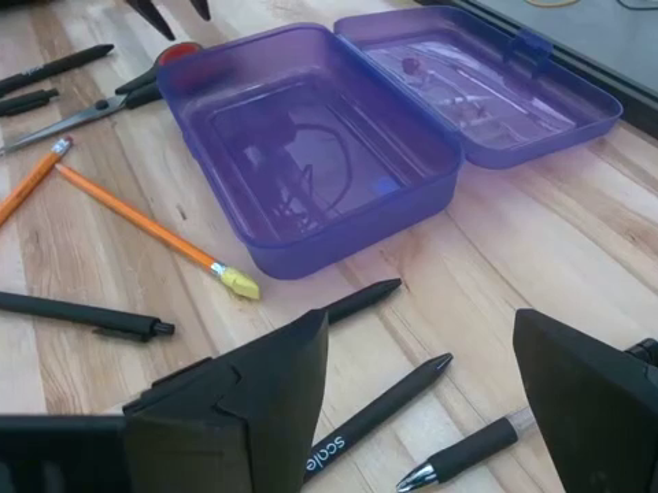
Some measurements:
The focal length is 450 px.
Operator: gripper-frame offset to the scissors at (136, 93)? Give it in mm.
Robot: Left 213 mm, up 48 mm and forward 288 mm.
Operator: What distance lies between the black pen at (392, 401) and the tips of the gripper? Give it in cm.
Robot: 10.4 cm.
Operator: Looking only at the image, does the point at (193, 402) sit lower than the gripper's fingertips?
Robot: Yes.
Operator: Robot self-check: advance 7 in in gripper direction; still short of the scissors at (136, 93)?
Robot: Yes.
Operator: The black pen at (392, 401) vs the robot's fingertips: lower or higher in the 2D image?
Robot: Lower.
